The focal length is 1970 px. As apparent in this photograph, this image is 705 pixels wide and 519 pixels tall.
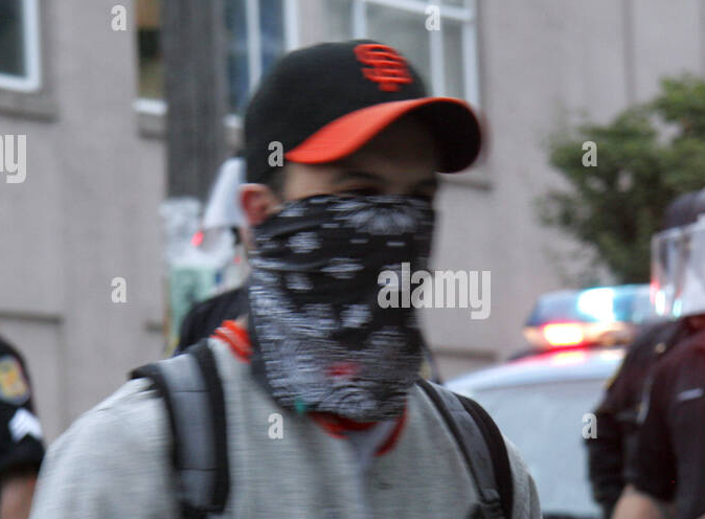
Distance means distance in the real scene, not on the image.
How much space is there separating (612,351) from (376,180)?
5502mm

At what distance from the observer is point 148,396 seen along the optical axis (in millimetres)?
2112

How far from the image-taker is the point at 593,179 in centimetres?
1878

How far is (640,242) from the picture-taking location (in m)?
18.2

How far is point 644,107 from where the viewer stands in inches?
758

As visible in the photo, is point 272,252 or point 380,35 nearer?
point 272,252

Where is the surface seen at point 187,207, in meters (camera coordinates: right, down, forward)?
(-0.63, -0.20, 7.63)

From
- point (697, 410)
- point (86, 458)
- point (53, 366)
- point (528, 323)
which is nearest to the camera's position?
point (86, 458)

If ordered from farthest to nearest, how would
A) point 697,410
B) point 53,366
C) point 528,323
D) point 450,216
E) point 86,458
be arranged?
1. point 450,216
2. point 53,366
3. point 528,323
4. point 697,410
5. point 86,458

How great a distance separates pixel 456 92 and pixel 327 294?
17.4 meters

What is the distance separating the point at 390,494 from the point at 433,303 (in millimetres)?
16846

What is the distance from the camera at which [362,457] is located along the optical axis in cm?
221

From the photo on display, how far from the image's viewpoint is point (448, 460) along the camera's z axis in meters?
2.29

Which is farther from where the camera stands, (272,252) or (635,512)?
(635,512)

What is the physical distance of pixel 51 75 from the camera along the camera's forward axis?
624 inches

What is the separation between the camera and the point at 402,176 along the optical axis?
7.50 ft

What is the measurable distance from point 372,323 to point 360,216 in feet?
0.40

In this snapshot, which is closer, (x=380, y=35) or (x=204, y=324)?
(x=204, y=324)

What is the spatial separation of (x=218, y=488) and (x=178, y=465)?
5cm

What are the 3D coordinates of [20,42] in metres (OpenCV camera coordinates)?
(-2.64, -1.72, 15.86)

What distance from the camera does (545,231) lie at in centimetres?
1965

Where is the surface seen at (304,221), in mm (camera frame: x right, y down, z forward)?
(-54, -43, 2236)

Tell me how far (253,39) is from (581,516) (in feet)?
37.9
